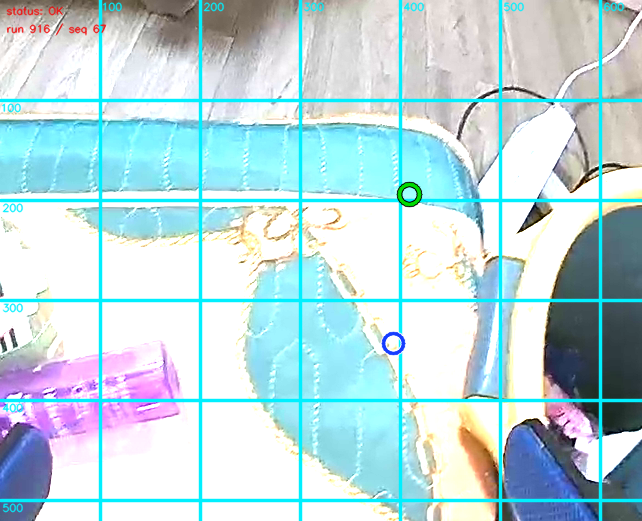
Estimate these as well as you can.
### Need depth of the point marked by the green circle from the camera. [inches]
Approx. 11.1 in.

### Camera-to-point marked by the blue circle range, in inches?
Approx. 9.8 in.

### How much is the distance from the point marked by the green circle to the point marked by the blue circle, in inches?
Approx. 3.1 in.

